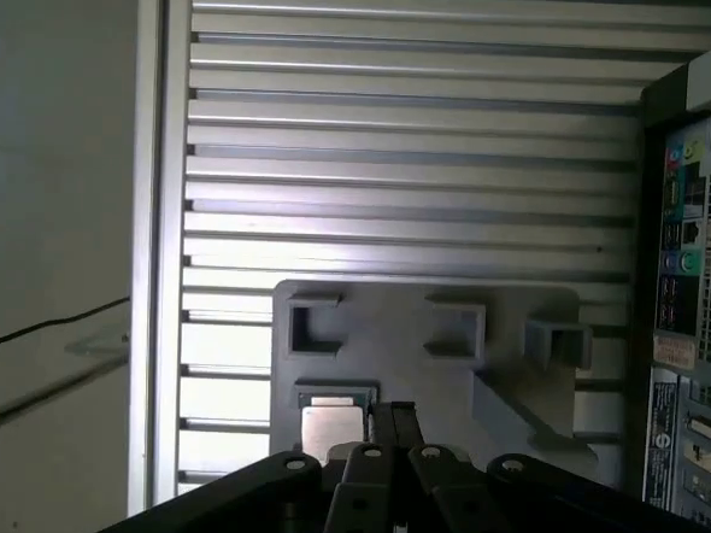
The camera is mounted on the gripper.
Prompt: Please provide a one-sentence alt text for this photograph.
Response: A black gripper is positioned over a grey plastic holder containing a square metallic chip, on a ridged silver surface.

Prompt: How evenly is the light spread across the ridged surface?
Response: Unevenly, with bright glare on the left

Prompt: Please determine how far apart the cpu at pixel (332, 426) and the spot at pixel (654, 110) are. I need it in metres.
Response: 0.299 m

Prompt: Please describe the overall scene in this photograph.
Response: A black gripper reaches in from the bottom of the view towards a grey plastic fixture that holds a square, metal-topped chip. The fixture rests on a ridged silver surface. Part of a computer with coloured ports is visible along the right edge.

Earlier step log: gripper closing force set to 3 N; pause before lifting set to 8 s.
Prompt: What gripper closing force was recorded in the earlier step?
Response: 3 N

